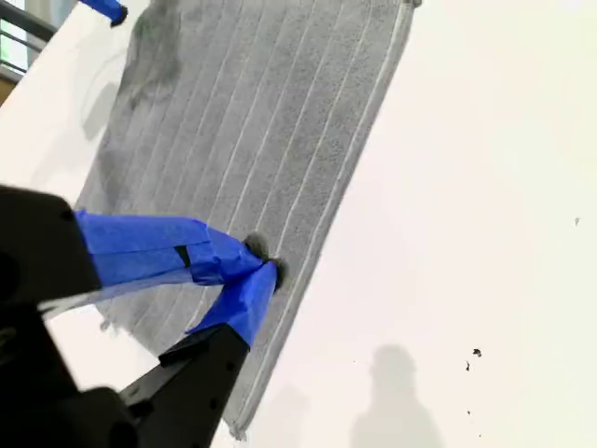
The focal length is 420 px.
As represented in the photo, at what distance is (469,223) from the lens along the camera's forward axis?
22.1 centimetres

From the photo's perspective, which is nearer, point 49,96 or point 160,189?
point 160,189

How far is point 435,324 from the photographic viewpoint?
220mm

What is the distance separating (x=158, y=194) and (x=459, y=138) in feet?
0.906

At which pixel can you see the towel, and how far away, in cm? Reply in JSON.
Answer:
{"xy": [252, 121], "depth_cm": 33.8}

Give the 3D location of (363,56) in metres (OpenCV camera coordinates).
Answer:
(0.042, -0.114, 0.288)

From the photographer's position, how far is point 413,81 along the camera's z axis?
26.0 cm

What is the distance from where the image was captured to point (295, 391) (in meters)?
0.263

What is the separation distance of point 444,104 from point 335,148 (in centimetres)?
7.4

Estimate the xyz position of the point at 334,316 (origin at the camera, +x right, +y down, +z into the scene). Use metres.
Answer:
(0.020, 0.057, 0.257)

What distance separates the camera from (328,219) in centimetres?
27.4

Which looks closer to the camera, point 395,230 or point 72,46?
point 395,230

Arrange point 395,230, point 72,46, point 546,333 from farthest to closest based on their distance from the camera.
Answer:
point 72,46 → point 395,230 → point 546,333

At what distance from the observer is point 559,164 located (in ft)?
0.660

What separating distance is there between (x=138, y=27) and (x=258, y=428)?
0.444m

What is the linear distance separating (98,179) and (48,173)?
143 mm

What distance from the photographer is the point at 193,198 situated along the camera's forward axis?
1.189ft

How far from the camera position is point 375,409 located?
229mm
